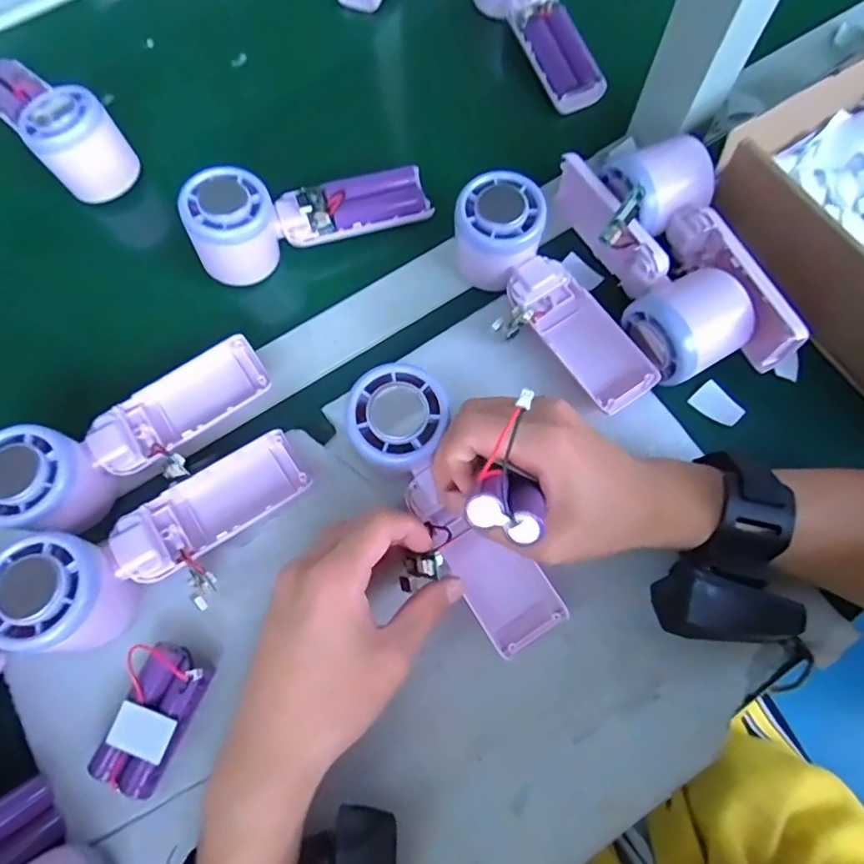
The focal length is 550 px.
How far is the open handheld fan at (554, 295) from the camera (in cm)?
34.4
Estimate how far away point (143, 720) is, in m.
0.277
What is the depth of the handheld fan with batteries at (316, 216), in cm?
38.8
